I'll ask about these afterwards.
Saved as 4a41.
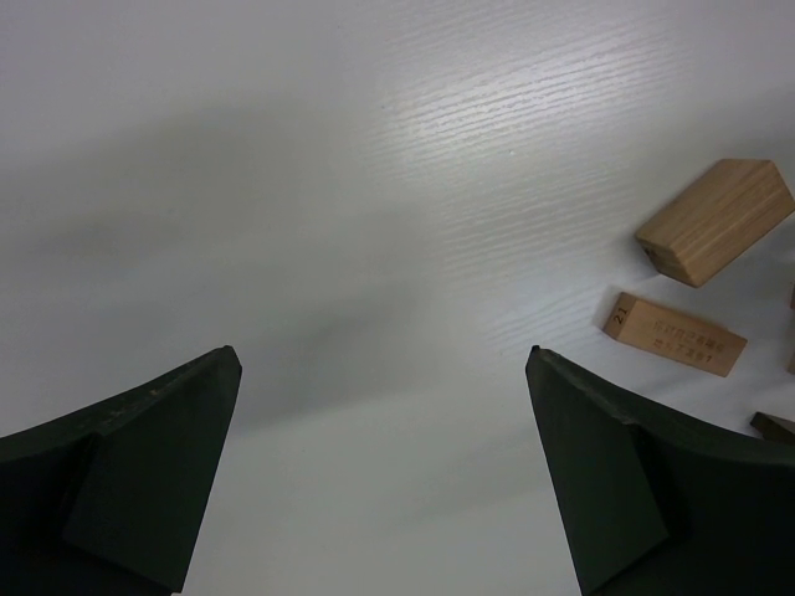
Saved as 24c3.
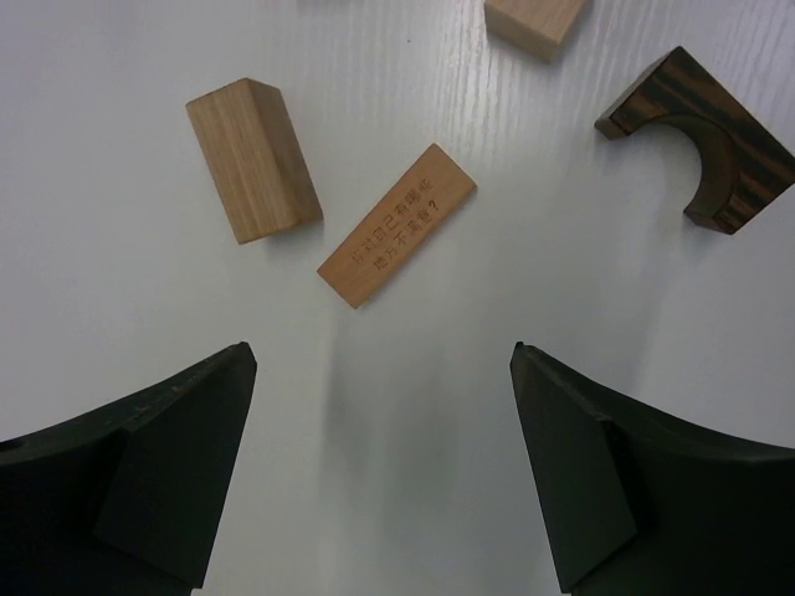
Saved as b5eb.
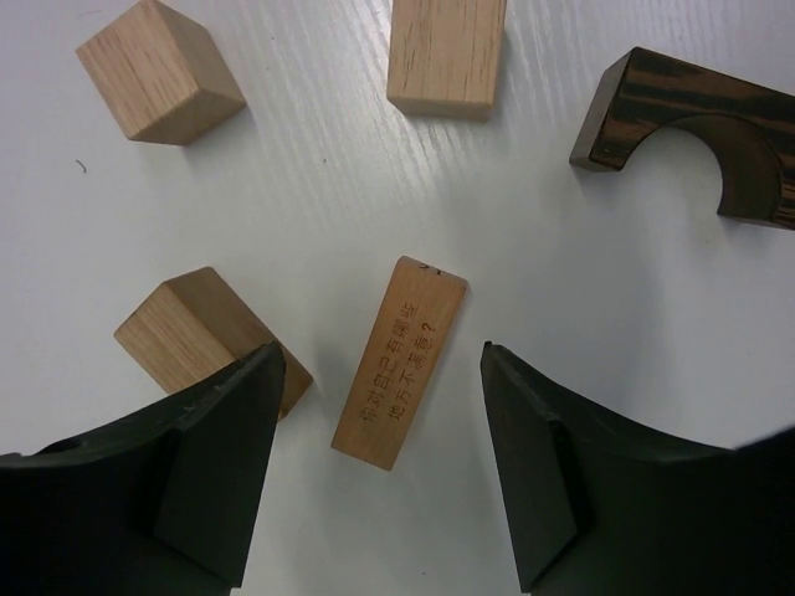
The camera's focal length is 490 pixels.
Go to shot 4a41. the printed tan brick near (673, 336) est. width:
2.7cm
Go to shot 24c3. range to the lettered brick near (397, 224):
20.2cm
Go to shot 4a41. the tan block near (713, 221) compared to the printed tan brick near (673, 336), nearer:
The tan block
